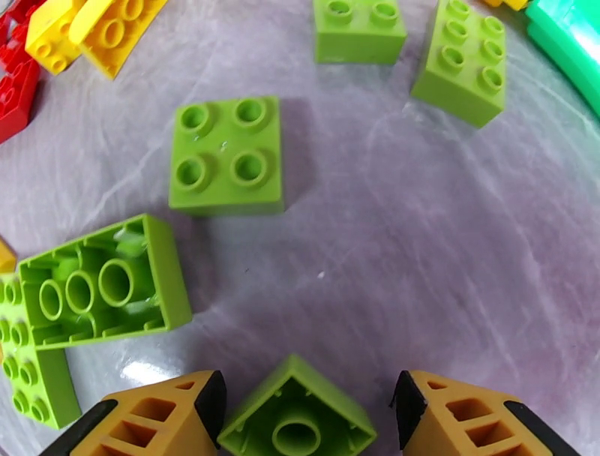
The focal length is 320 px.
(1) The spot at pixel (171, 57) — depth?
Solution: 4.2in
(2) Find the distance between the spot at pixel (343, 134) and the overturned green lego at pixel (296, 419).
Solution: 3.5in
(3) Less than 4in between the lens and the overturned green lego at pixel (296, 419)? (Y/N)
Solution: Y
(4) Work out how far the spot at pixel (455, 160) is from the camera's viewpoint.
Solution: 4.1in
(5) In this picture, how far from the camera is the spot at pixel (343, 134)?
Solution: 4.1in
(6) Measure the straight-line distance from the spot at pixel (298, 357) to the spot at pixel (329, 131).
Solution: 2.9in
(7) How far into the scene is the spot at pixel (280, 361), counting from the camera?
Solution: 3.7in
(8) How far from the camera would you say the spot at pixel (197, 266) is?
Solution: 3.8in
